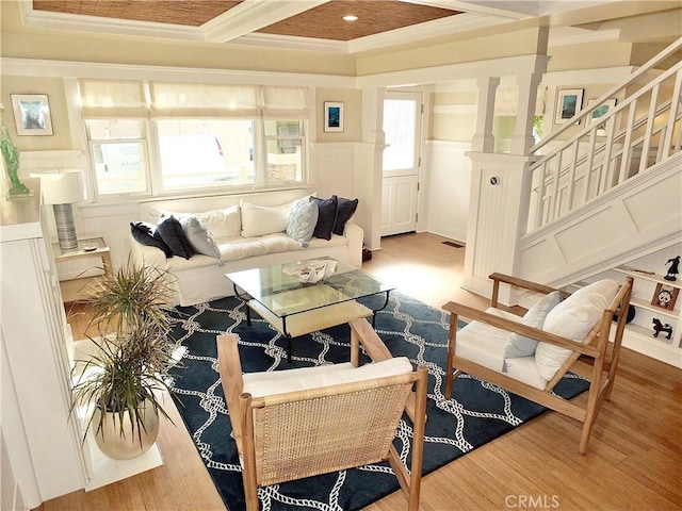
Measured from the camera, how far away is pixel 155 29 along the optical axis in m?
4.03

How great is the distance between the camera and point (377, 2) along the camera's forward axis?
10.4 feet

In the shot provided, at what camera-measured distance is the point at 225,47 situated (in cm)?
483

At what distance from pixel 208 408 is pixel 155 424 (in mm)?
495

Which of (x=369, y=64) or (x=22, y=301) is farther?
(x=369, y=64)

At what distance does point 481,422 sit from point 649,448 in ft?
2.83

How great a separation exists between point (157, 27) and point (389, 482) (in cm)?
392

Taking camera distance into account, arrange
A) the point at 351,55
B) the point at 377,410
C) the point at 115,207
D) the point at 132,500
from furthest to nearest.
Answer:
the point at 351,55 → the point at 115,207 → the point at 132,500 → the point at 377,410

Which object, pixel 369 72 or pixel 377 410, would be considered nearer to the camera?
pixel 377 410

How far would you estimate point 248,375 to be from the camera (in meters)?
2.38

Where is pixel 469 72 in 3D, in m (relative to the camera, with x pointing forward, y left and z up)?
(4.26, -1.15, 1.64)

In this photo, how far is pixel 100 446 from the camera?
7.55 ft

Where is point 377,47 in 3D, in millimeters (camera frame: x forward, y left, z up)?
(4602, -356, 2019)

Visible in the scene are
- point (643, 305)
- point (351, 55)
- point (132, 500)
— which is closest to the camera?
point (132, 500)

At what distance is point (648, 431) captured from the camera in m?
2.65

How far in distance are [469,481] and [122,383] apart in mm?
1704

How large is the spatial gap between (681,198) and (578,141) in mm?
867

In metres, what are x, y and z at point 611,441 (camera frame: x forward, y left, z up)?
(2.57, -1.46, -1.01)

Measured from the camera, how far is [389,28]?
13.4ft

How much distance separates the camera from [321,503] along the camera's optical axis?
2.17 metres

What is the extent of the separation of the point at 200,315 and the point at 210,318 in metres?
0.12

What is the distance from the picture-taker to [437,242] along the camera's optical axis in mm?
6555

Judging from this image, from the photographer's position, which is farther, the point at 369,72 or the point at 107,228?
the point at 369,72
